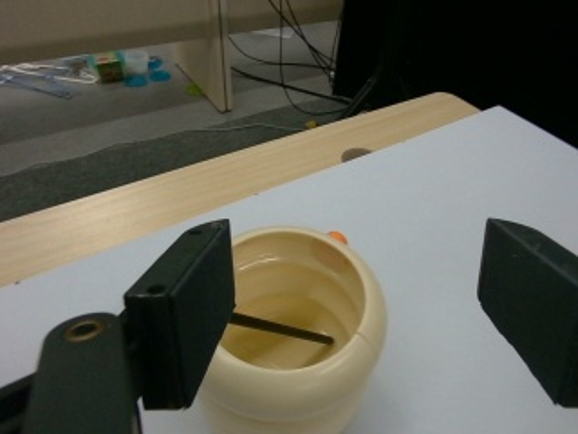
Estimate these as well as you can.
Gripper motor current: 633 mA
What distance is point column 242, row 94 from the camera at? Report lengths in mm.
roughly 1852 millimeters
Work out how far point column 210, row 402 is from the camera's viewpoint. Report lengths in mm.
roughly 187 millimeters
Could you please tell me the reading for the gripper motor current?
The gripper motor current reads 633 mA.
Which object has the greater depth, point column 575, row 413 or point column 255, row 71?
point column 255, row 71
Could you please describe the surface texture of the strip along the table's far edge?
It has a light wood-grain look.
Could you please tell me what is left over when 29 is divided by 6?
A remainder of 5
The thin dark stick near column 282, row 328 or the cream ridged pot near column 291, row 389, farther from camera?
the thin dark stick
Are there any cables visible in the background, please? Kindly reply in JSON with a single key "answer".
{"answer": "yes"}
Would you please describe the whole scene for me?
A cream, rounded container with a thin dark stick inside stands on a white surface between two dark gripper jaws. Beyond the pale wooden edge of the table, there is a grey floor with cables and some scattered items.
